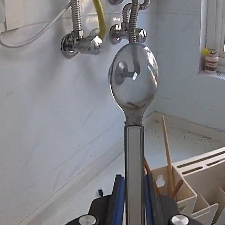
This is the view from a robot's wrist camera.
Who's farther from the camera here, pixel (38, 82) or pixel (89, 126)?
Pixel (89, 126)
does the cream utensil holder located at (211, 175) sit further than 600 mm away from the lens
Nope
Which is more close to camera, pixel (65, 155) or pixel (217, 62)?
Pixel (65, 155)
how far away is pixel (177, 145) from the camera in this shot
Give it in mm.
~631 mm
